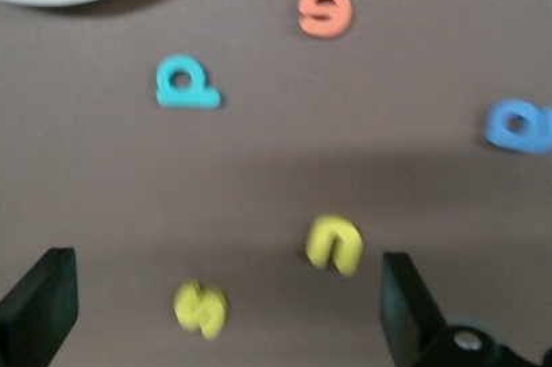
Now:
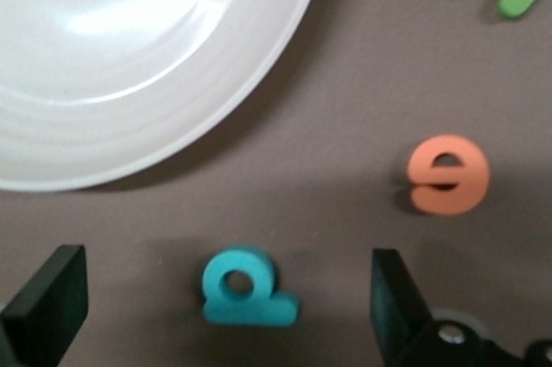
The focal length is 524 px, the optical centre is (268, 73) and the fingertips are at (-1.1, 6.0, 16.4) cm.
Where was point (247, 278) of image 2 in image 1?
[188, 76]
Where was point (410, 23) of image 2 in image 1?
out of view
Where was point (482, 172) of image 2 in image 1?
[347, 10]
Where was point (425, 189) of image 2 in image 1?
[310, 19]
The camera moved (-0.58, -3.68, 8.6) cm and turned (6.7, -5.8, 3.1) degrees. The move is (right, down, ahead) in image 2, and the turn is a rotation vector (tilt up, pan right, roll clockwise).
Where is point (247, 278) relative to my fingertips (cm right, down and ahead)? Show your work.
Same point in image 1: (188, 76)
Lens distortion: small
Without the rotation = (188, 76) rotated by (-6.7, 5.8, -3.1) degrees = (243, 140)
Disparity in y = 140 - 278 = -138 px
Pixels from centre = 140 - 73 = 67 px
Depth = (focal length * move down - pixels from centre * move ahead) / disparity = (524 * (-3.68) - 67 * 8.6) / (-138) = (-1928.32 - 576.2) / (-138) = -2504.52 / (-138) = 18.1 cm
Right of the camera = (x - centre x) * depth / focal length = (247 - 268) * 18.1 / 524 = -0.7 cm
Down from the camera = (y - centre y) * depth / focal length = (278 - 73) * 18.1 / 524 = 7.1 cm
Offset = (right, down, depth) - fingertips = (-0.7, 7.1, 18.1) - (-1.1, 6.0, 16.4) = (0.4, 1.1, 1.7) cm
Between the fingers? no
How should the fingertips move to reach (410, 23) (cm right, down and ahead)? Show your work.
Same point in image 1: out of view, so can't triangulate
Estimated depth ≈ 18.4 cm
Right of the camera = (x - centre x) * depth / focal length = (410 - 268) * 18.4 / 524 = 5.0 cm
Down from the camera = (y - centre y) * depth / focal length = (23 - 73) * 18.4 / 524 = -1.8 cm
Offset = (right, down, depth) - fingertips = (5.0, -1.8, 18.4) - (-1.1, 6.0, 16.4) = (6.1, -7.8, 2.0) cm
Between the fingers? no
